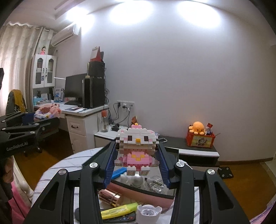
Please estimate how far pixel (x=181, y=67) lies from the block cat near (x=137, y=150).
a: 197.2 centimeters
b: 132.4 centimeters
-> b
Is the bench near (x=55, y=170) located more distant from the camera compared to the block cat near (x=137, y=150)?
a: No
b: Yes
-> b
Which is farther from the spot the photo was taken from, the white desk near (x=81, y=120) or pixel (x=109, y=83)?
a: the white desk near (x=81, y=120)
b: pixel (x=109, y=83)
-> b
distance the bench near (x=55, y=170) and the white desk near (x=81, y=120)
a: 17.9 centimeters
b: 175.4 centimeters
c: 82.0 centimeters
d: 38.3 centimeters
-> c
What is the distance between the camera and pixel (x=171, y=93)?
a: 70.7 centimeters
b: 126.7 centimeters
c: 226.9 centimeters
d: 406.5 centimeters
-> b
